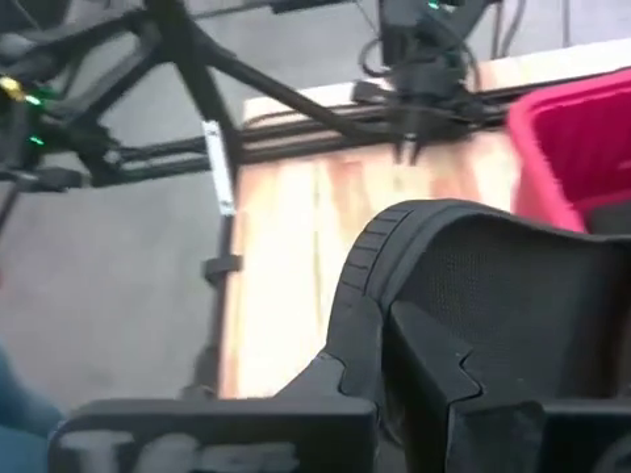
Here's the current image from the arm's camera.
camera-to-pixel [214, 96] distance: 67.2 cm.
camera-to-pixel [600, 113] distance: 46.4 cm.
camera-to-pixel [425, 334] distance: 8.1 cm.
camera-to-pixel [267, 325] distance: 59.4 cm.
